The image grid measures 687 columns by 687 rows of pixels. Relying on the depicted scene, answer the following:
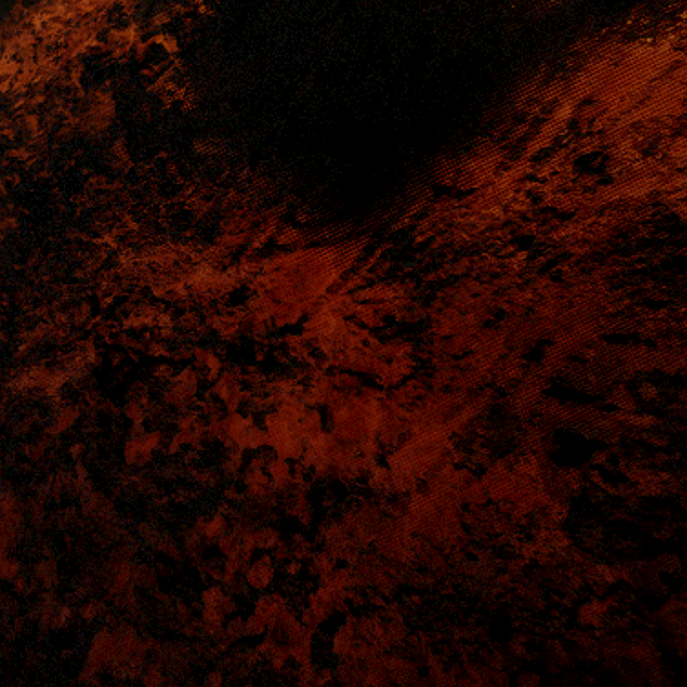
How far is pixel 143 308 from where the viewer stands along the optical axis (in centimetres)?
146

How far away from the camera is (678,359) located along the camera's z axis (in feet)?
3.43

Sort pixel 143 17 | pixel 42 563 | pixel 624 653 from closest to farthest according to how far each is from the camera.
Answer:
pixel 624 653
pixel 42 563
pixel 143 17

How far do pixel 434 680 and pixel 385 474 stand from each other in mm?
318

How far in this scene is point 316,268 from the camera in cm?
133

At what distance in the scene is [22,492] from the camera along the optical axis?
137cm

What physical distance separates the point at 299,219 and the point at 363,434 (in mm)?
529

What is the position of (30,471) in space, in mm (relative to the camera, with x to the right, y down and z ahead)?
(-766, 308, 1381)

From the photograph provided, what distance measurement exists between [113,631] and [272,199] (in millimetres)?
985

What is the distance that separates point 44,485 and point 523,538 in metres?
1.05

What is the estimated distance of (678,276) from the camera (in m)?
1.05

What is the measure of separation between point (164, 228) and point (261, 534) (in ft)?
2.69

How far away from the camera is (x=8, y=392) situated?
1.50 meters

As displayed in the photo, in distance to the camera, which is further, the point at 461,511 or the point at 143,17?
the point at 143,17

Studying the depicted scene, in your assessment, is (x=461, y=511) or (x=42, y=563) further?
(x=42, y=563)

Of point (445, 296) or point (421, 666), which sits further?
point (445, 296)

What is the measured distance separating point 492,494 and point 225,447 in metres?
0.53

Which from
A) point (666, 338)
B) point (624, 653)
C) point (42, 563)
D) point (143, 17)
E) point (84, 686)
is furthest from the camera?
point (143, 17)

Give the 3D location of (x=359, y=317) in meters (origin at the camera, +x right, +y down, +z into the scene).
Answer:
(0.03, -0.06, 1.27)

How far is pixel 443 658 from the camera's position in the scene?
1.07 meters

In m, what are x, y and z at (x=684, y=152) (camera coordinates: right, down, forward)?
(0.59, -0.34, 1.08)

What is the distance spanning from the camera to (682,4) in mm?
1105

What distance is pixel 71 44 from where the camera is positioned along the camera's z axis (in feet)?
6.12
